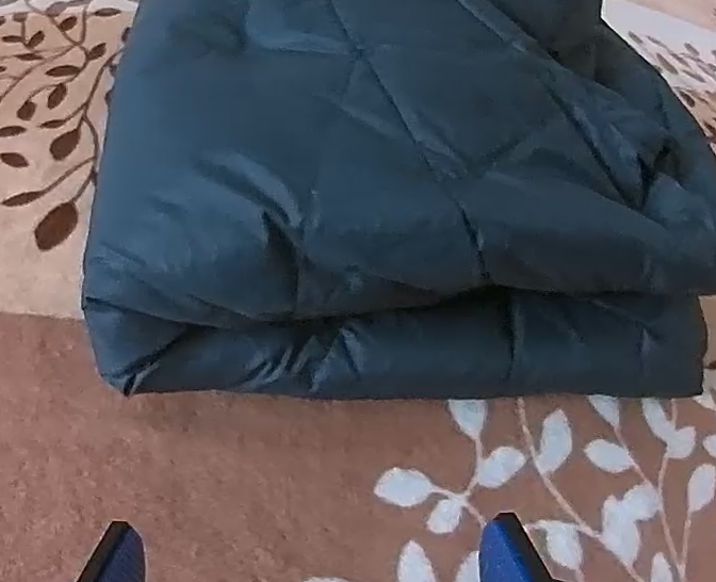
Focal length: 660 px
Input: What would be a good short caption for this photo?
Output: A neatly folded padded item sits on a patterned cloth.
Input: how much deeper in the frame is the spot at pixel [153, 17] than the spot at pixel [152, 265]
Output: I'd say 58 mm.
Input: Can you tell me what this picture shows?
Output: A dark teal quilted item, folded into a thick bundle, rests on a brown and beige fabric with a leafy pattern, with two gripper tips at the bottom edge.
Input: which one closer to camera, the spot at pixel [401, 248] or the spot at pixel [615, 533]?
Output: The spot at pixel [401, 248], it seems.
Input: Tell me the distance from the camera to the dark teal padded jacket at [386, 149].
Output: About 215 mm.
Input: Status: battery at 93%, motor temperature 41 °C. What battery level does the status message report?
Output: 93%
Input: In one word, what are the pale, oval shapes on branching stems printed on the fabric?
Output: Leaves
